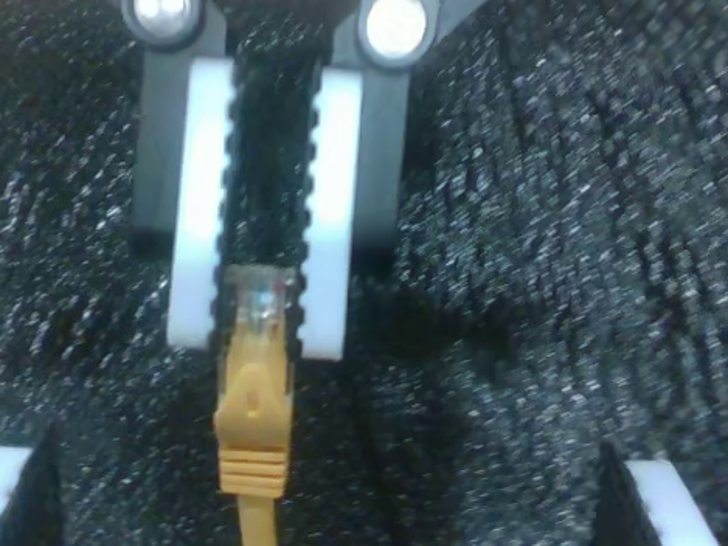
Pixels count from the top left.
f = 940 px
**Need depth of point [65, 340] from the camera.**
18.0 inches.

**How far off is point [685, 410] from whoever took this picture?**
17.2 inches.

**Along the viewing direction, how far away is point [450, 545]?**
16.9 inches.

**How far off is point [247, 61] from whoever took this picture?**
19.0 inches.

